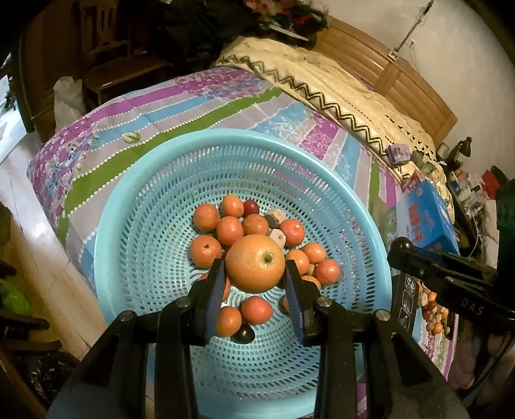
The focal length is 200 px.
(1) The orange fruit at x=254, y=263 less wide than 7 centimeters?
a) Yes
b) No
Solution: a) Yes
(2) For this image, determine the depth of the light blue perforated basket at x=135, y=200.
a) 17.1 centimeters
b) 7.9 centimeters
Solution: a) 17.1 centimeters
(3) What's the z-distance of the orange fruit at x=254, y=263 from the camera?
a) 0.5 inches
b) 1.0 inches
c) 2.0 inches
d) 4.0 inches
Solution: d) 4.0 inches
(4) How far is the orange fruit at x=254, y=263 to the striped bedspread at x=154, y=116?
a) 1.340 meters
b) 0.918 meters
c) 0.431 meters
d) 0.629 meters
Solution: c) 0.431 meters
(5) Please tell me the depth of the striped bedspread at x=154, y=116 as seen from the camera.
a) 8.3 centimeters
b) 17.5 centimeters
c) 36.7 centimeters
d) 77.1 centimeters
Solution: c) 36.7 centimeters
